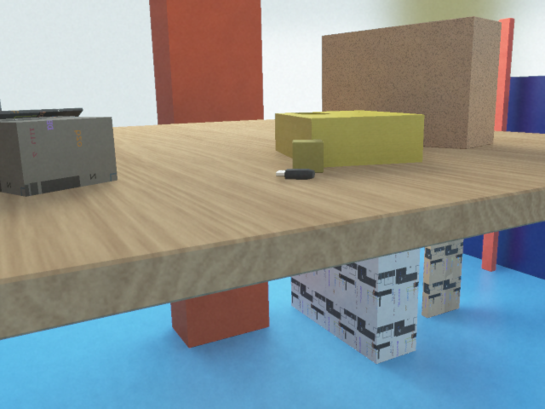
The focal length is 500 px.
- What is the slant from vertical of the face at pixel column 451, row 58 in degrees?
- 0°
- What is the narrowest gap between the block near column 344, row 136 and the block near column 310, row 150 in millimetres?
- 5 mm
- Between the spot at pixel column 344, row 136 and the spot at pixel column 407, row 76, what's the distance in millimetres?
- 249 mm
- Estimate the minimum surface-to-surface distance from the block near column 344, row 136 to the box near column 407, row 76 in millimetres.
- 46 mm
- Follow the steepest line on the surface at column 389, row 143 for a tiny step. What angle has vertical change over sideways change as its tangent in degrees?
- 90°
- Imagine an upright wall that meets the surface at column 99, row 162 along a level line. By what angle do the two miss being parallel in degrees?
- 0°
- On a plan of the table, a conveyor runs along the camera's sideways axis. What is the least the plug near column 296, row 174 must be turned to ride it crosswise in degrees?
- 75°
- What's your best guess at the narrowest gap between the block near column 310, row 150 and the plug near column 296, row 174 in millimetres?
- 24 mm
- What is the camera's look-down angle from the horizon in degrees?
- 12°
